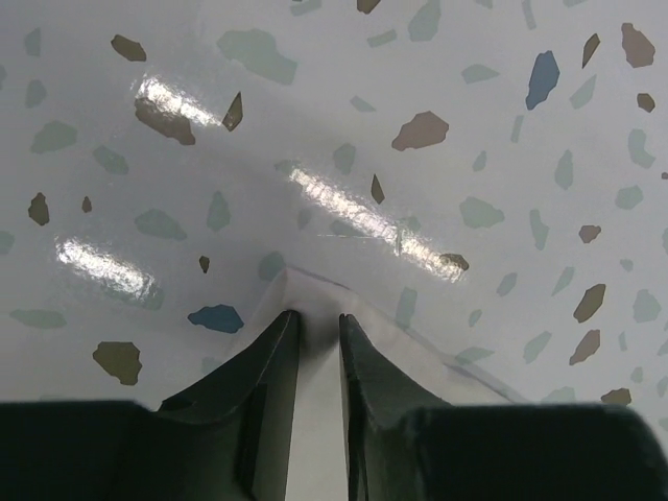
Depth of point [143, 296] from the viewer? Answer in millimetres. Roughly 144 millimetres.
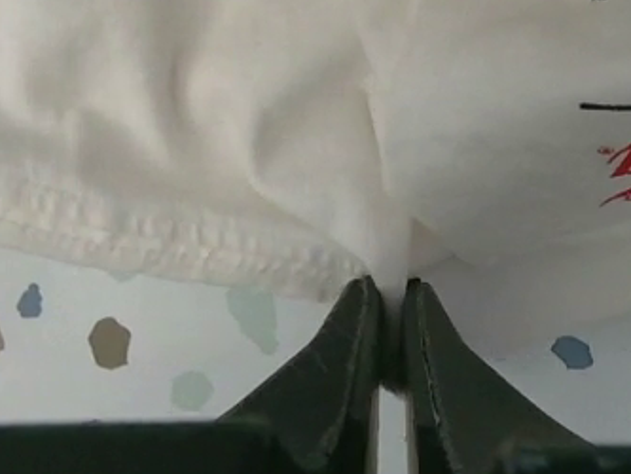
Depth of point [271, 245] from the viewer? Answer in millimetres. Roughly 156 millimetres.
